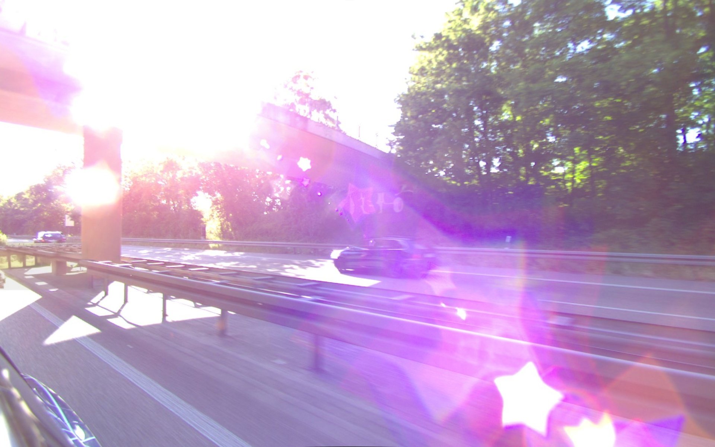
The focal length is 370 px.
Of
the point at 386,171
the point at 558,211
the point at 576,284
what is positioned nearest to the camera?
the point at 576,284

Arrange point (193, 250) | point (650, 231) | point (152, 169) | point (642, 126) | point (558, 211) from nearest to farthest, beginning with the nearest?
point (650, 231) < point (642, 126) < point (558, 211) < point (193, 250) < point (152, 169)

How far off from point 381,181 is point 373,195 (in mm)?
4799

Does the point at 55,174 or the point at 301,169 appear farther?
the point at 55,174

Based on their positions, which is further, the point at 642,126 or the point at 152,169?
the point at 152,169

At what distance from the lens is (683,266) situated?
12377 mm

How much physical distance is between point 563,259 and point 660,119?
786cm

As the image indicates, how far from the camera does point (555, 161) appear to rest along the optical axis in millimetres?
19993

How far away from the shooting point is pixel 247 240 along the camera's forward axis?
34.2 meters

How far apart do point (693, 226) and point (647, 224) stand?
173cm

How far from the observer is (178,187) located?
33.7 metres

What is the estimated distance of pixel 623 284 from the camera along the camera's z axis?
10887 millimetres

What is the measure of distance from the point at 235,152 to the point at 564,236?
52.8 feet

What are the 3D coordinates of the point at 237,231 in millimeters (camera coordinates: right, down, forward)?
(-11781, 967, 38223)

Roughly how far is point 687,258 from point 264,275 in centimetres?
1452

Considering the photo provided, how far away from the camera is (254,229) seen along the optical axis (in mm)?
34259

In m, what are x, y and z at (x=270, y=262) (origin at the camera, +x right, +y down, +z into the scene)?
(-4.38, 2.09, 19.96)

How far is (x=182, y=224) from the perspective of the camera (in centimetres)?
4182

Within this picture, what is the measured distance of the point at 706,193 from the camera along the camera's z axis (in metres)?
14.8

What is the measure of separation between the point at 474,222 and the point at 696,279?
10.1 metres

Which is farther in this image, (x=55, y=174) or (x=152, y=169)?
(x=55, y=174)

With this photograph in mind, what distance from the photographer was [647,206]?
1601cm

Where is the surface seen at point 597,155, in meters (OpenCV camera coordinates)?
(12.60, -3.34, 19.08)
